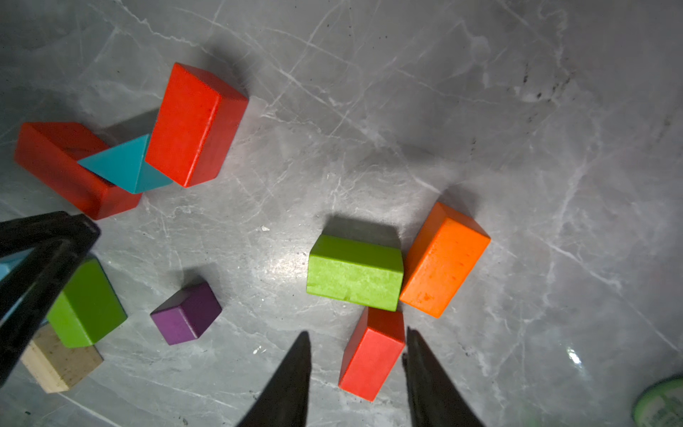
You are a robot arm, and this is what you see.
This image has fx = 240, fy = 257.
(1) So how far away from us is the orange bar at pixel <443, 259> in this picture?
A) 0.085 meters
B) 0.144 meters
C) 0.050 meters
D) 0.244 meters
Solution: B) 0.144 meters
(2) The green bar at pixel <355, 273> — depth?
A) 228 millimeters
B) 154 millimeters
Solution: B) 154 millimeters
